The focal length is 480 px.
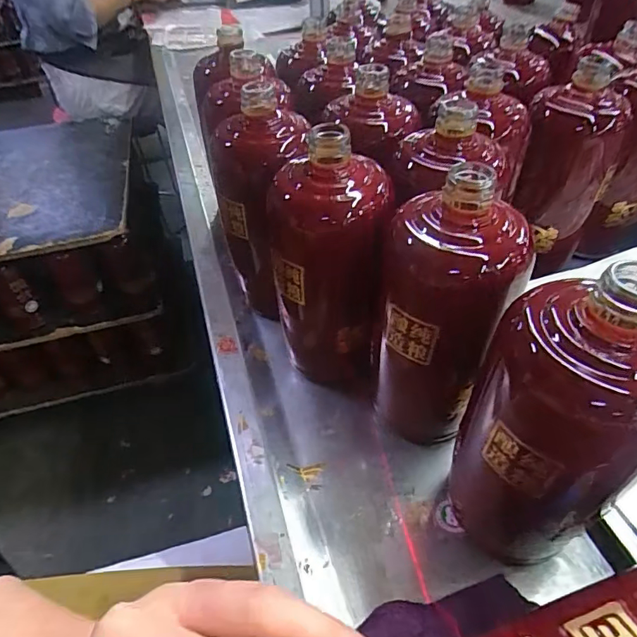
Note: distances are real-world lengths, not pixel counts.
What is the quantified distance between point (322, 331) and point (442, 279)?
15.4 cm

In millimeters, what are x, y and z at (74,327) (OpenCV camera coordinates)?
(-514, 20, 1012)

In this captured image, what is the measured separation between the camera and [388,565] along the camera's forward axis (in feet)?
0.953

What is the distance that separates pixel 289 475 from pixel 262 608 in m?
0.159

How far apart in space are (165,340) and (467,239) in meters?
1.020

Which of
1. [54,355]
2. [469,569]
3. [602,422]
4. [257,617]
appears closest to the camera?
[257,617]

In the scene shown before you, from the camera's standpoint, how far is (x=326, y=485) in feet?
1.083

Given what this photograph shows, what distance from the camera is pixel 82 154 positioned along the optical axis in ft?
3.774

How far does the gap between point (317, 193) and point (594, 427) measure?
18.7 cm

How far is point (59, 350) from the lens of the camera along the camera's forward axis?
1124 millimetres

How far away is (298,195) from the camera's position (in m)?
0.295

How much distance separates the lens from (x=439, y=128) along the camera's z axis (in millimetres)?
318

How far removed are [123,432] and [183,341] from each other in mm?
271

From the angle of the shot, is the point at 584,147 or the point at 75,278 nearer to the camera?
the point at 584,147

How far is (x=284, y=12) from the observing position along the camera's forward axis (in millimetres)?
1412

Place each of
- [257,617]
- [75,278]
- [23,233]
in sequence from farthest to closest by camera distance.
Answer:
[75,278], [23,233], [257,617]

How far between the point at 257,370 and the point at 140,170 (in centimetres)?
133.1

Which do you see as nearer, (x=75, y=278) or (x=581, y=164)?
(x=581, y=164)

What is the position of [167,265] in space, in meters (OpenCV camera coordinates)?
(-0.339, -0.117, 1.078)

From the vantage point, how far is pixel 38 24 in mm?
1246

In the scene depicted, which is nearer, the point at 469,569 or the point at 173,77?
the point at 469,569

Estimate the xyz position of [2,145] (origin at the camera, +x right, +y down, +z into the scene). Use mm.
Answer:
(-796, -437, 1209)

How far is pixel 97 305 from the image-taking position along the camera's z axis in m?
1.031
